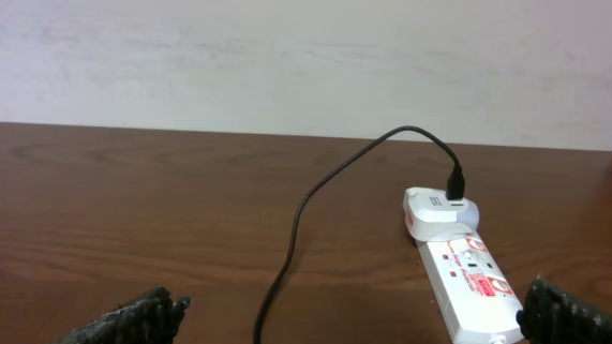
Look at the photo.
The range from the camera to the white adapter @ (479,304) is 27.6 centimeters.
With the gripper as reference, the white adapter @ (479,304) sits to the right.
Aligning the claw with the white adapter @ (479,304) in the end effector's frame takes 11.1 centimeters to the right and 12.6 centimeters down.
